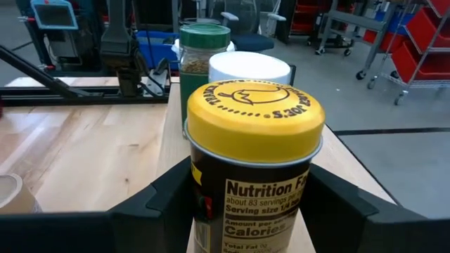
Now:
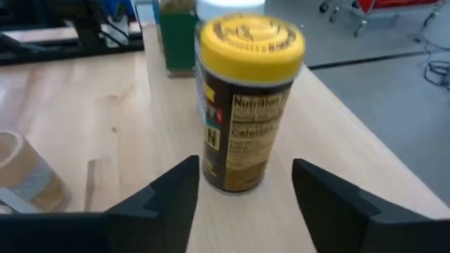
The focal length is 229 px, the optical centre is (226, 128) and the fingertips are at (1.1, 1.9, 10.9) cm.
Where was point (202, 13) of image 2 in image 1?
[213, 78]
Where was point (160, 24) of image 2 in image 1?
[180, 83]
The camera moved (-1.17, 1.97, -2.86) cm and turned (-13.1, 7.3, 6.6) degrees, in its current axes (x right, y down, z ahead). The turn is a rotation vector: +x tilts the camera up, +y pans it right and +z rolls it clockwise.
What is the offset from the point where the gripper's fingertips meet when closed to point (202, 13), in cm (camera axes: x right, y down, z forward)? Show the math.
Same point in image 1: (213, 78)
Lens distortion: small
Without the rotation = (213, 78) rotated by (13.1, -7.3, -6.6) degrees = (171, 22)
Parallax in x = 171 − 202 = -31 px
Pixels from centre = 171 − 226 = -55 px
Depth = (focal length × move right − pixels from centre × move ahead) / parallax = (229 × (-1.17) − (-55) × (-2.86)) / (-31) = (-267.93 − 157.3) / (-31) = -425.23 / (-31) = 13.7 cm
Right of the camera = (x − centre x) × depth / focal length = (202 − 226) × 13.7 / 229 = -1.4 cm
Down from the camera = (y − centre y) × depth / focal length = (13 − 128) × 13.7 / 229 = -6.9 cm
Offset = (right, down, depth) − fingertips = (-1.4, -6.9, 13.7) − (1.1, 1.9, 10.9) = (-2.5, -8.8, 2.8) cm
Between the fingers? no
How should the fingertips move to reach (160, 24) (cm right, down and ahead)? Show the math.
Same point in image 1: (180, 83)
Lens distortion: small
Without the rotation = (180, 83) rotated by (13.1, -7.3, -6.6) degrees = (135, 30)
Parallax in x = 135 − 160 = -25 px
Pixels from centre = 135 − 226 = -91 px
Depth = (focal length × move right − pixels from centre × move ahead) / parallax = (229 × (-1.17) − (-91) × (-2.86)) / (-25) = (-267.93 − 260.26) / (-25) = -528.19 / (-25) = 21.1 cm
Right of the camera = (x − centre x) × depth / focal length = (160 − 226) × 21.1 / 229 = -6.1 cm
Down from the camera = (y − centre y) × depth / focal length = (24 − 128) × 21.1 / 229 = -9.6 cm
Offset = (right, down, depth) − fingertips = (-6.1, -9.6, 21.1) − (1.1, 1.9, 10.9) = (-7.2, -11.5, 10.2) cm
Between the fingers? no
